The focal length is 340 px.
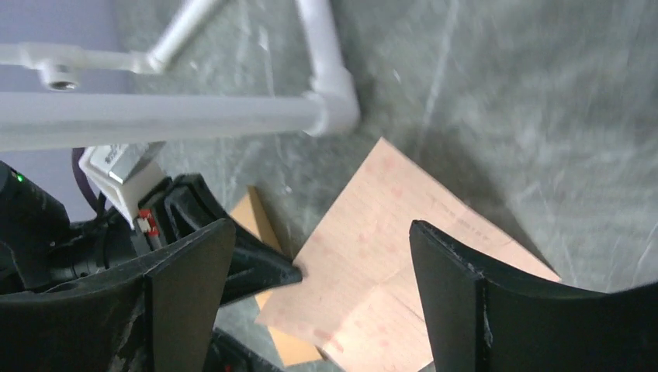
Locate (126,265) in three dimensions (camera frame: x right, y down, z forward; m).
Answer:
(-0.059, 0.023, 0.095)

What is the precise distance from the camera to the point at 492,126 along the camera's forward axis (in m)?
0.215

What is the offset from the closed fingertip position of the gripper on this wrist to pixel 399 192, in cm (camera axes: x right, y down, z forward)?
(5.1, -1.3, 9.1)

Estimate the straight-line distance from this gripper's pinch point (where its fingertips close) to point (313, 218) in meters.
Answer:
0.209

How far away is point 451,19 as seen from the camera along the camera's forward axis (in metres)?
0.222

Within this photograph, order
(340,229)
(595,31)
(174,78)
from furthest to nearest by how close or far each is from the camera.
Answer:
(174,78), (340,229), (595,31)

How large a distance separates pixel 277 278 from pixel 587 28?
262 mm

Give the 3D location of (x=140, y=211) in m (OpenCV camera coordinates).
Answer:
(-0.129, 0.018, 0.221)

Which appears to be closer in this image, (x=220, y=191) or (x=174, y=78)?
(x=220, y=191)

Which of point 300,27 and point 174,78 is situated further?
point 174,78

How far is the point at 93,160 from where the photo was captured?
21.4 cm

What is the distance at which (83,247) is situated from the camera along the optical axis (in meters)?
0.244

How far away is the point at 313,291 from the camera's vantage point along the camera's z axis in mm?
293

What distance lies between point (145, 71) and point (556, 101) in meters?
0.558

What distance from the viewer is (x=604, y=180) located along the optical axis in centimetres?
18.0

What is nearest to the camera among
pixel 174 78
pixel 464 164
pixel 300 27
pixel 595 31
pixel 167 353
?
pixel 167 353

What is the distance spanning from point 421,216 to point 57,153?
0.736 metres

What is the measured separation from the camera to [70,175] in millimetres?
665

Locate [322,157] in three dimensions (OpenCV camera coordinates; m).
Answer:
(-0.012, -0.026, 0.331)

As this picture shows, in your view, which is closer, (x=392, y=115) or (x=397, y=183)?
(x=397, y=183)

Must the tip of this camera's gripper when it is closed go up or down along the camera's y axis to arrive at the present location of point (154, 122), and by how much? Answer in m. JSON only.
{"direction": "up", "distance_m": 0.051}

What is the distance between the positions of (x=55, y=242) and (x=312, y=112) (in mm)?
205

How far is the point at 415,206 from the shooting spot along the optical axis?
0.240 meters

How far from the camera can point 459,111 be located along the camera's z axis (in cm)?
22.9

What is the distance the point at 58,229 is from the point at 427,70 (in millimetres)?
286

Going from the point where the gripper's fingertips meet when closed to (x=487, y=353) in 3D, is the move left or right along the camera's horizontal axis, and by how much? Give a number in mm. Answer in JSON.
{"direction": "right", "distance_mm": 40}

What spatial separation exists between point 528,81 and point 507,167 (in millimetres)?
52
